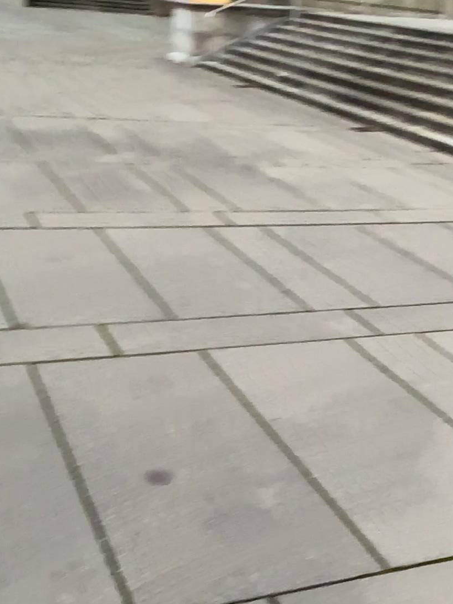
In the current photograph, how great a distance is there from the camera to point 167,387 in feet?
11.8

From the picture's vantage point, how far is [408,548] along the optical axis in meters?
2.62

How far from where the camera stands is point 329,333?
4.27m

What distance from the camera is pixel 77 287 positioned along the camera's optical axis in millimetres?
4600

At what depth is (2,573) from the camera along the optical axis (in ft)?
7.84

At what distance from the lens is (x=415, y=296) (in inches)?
192

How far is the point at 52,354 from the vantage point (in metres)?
3.81

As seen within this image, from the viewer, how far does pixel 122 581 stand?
93.7 inches

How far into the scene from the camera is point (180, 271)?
196 inches

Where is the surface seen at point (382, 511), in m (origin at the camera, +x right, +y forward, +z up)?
(0.51, 2.81, -0.69)

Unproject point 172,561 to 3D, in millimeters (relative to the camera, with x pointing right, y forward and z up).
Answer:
(-156, 2490, -741)

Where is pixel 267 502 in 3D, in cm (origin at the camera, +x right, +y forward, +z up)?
(13, 282, -65)
